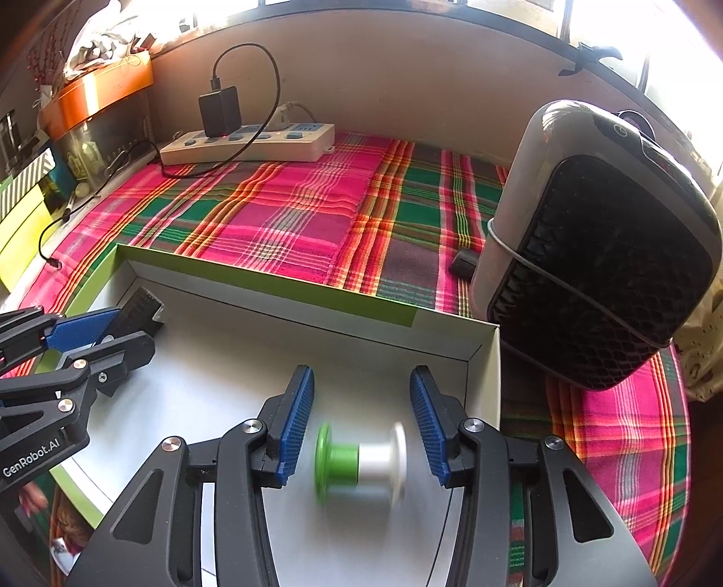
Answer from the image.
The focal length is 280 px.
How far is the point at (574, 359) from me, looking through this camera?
10.5 cm.
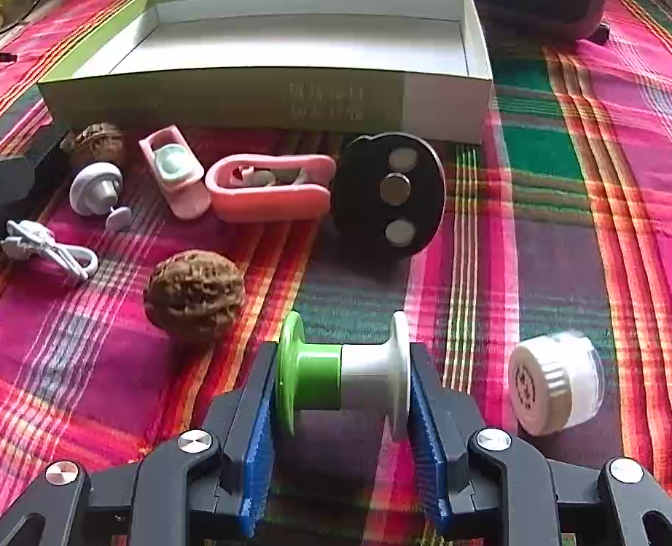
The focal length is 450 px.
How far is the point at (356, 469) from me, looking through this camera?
11.6 cm.
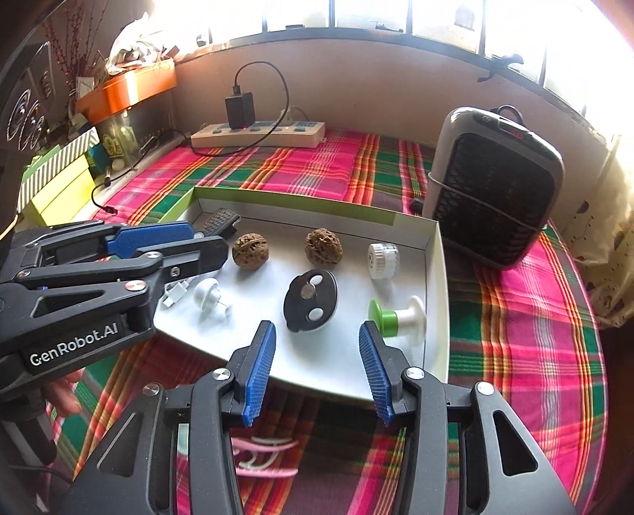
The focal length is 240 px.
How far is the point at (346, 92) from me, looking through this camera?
37.3 cm.
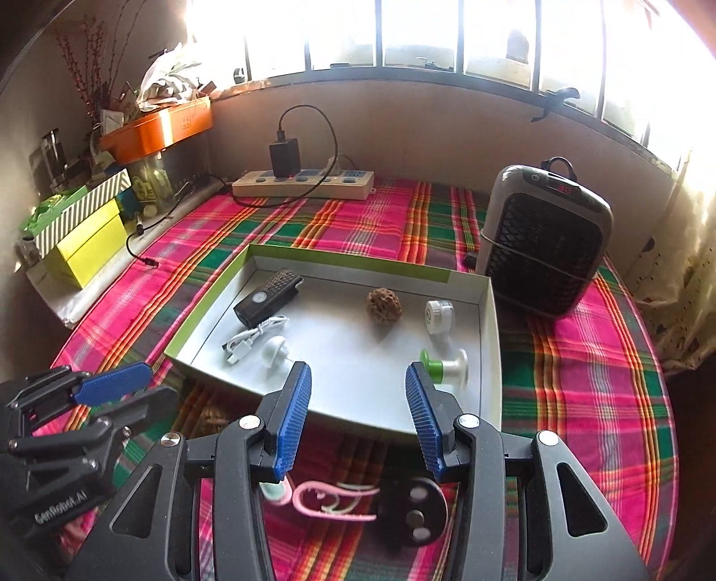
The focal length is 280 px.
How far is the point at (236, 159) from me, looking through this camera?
52.4 cm.
